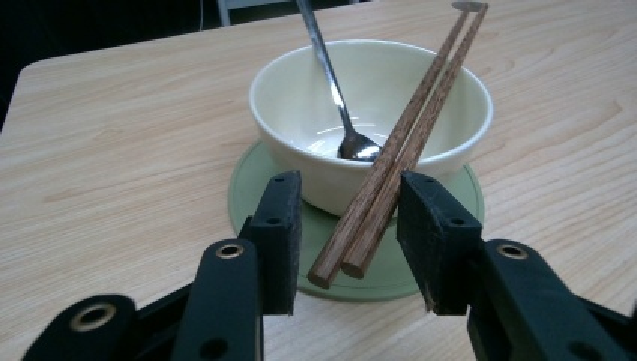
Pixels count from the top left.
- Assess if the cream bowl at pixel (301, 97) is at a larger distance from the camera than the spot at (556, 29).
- no
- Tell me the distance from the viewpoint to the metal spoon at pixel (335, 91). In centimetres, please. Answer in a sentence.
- Looking through the camera, the metal spoon at pixel (335, 91) is about 20.0 cm away.
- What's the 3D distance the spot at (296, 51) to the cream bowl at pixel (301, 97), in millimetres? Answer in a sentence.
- A string stretched from the spot at (296, 51) to the cream bowl at pixel (301, 97) would measure 27 mm.
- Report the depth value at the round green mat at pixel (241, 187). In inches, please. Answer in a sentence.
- Looking through the camera, the round green mat at pixel (241, 187) is about 8.3 in away.
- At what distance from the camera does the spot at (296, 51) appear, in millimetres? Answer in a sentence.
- From where the picture was taken, the spot at (296, 51) is about 198 mm away.
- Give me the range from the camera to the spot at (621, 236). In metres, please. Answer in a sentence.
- In camera coordinates, the spot at (621, 236) has a depth of 0.185 m.
